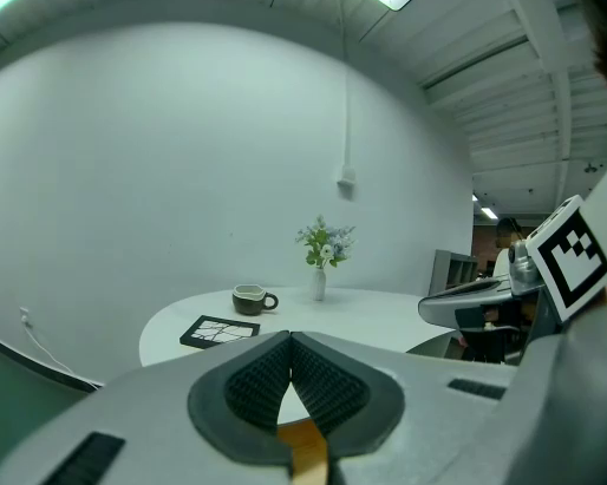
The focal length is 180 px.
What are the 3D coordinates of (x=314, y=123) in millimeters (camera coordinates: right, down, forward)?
(67, -614, 824)

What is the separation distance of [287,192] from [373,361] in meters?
0.775

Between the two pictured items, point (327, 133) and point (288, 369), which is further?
point (327, 133)

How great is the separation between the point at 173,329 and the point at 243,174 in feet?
2.054

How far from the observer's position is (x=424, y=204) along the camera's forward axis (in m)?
1.224

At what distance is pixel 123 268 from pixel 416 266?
170.5 cm

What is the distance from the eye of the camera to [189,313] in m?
0.402

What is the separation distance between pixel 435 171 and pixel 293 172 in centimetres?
130.7

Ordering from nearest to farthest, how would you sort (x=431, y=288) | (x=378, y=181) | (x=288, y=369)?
(x=288, y=369), (x=378, y=181), (x=431, y=288)

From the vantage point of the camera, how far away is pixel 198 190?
628 millimetres

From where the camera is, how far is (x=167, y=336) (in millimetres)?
280

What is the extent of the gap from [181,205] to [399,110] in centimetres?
158.4

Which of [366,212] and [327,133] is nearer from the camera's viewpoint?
[327,133]

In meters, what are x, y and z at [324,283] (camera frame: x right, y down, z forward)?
(0.082, 0.162, 0.687)

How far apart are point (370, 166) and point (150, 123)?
3.704ft

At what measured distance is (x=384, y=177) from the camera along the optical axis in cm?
103.0

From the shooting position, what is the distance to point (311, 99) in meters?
0.811

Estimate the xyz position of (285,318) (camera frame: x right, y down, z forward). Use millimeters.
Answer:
(-51, 221, 492)

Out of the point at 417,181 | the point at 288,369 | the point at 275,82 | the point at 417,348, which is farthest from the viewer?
the point at 417,181

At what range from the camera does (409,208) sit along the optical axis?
3.739 ft

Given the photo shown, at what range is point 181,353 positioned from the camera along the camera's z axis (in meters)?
0.250

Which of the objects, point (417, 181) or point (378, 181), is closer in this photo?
point (378, 181)

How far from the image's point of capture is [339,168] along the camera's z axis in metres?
0.891
